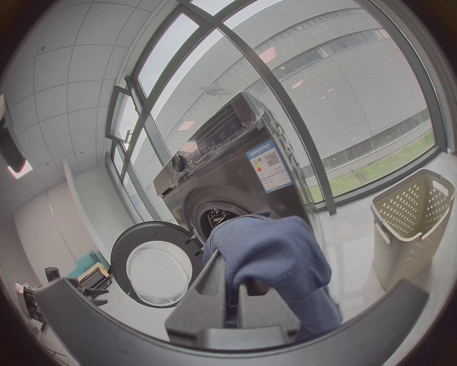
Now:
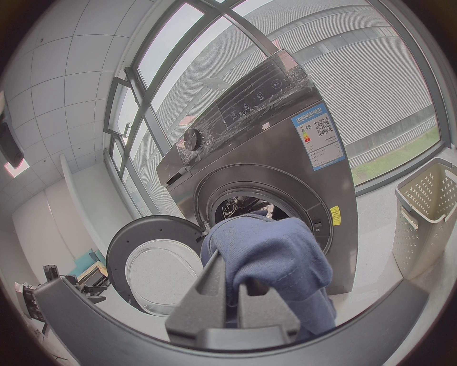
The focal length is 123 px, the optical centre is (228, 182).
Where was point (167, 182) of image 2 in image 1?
[162, 193]
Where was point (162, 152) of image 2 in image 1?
[160, 158]
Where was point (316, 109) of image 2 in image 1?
[265, 145]
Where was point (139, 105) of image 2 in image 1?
[139, 114]
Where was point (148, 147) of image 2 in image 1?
[147, 153]
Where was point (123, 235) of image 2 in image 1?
[126, 237]
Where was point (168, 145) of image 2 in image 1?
[166, 153]
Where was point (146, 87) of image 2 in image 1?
[146, 97]
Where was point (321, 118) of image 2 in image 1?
[269, 152]
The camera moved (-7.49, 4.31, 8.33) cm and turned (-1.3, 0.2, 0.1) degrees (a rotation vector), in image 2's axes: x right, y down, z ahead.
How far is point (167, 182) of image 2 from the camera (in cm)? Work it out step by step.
In image 1: (162, 193)
Lens distortion: too large to triangulate
Depth by eye ≈ 46.5 cm
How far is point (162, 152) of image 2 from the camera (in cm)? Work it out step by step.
In image 1: (160, 158)
Lens distortion: too large to triangulate
Depth by eye ≈ 137.1 cm
